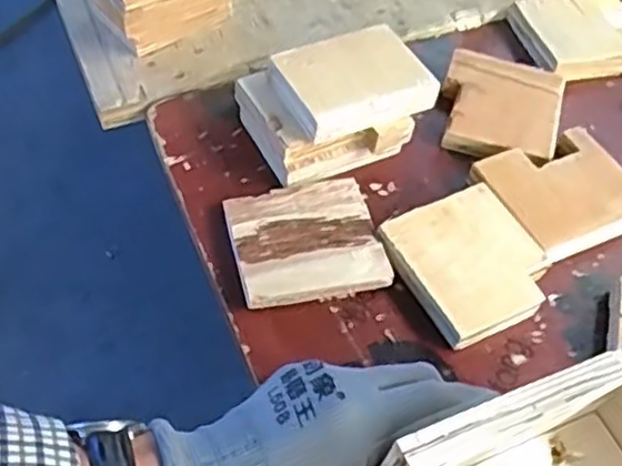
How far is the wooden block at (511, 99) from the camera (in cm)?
52.6
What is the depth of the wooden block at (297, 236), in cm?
45.7
